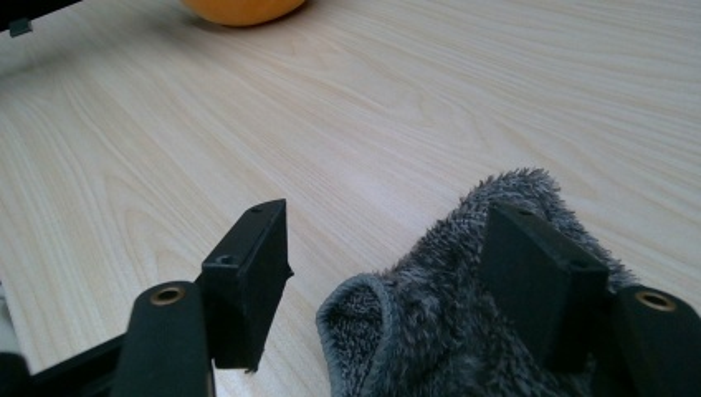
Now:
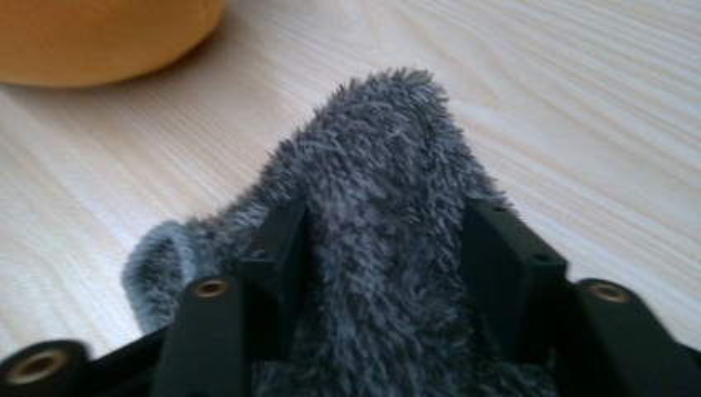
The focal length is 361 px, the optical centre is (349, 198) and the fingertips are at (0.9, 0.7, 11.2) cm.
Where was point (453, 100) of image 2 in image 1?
[562, 190]
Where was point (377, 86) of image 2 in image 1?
[509, 181]
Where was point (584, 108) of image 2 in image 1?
[680, 201]
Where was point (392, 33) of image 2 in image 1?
[499, 141]
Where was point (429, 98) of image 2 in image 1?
[547, 189]
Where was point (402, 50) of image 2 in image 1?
[509, 154]
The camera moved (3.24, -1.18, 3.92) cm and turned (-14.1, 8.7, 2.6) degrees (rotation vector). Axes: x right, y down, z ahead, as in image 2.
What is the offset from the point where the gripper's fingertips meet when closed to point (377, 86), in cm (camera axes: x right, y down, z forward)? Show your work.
In image 1: (509, 181)
Lens distortion: small
Corrected for the turn = (509, 181) rotated by (14.1, -8.7, -2.6) degrees = (449, 86)
Disparity in x = 449 − 377 = 72 px
Pixels from centre = 449 − 349 = 100 px
Depth = (focal length × move right − pixels from centre × move ahead) ÷ disparity = (361 × 3.24 − 100 × 3.92) ÷ 72 = (1169.64 − 392) ÷ 72 = 777.64 ÷ 72 = 10.8 cm
Right of the camera = (x − centre x) × depth ÷ focal length = (377 − 349) × 10.8 ÷ 361 = 0.8 cm
Down from the camera = (y − centre y) × depth ÷ focal length = (86 − 198) × 10.8 ÷ 361 = -3.4 cm
Offset = (right, down, depth) − fingertips = (0.8, -3.4, 10.8) − (0.9, 0.7, 11.2) = (-0.1, -4.1, -0.4) cm
Between the fingers? no
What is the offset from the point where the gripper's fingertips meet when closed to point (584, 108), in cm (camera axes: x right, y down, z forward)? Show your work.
In image 1: (680, 201)
Lens distortion: small
Corrected for the turn = (680, 201) rotated by (14.1, -8.7, -2.6) degrees = (597, 102)
Disparity in x = 597 − 584 = 13 px
Pixels from centre = 597 − 349 = 248 px
Depth = (focal length × move right − pixels from centre × move ahead) ÷ disparity = (361 × 3.24 − 248 × 3.92) ÷ 13 = (1169.64 − 972.16) ÷ 13 = 197.48 ÷ 13 = 15.2 cm
Right of the camera = (x − centre x) × depth ÷ focal length = (584 − 349) × 15.2 ÷ 361 = 9.9 cm
Down from the camera = (y − centre y) × depth ÷ focal length = (108 − 198) × 15.2 ÷ 361 = -3.8 cm
Offset = (right, down, depth) − fingertips = (9.9, -3.8, 15.2) − (0.9, 0.7, 11.2) = (9.0, -4.5, 4.0) cm
Between the fingers? no
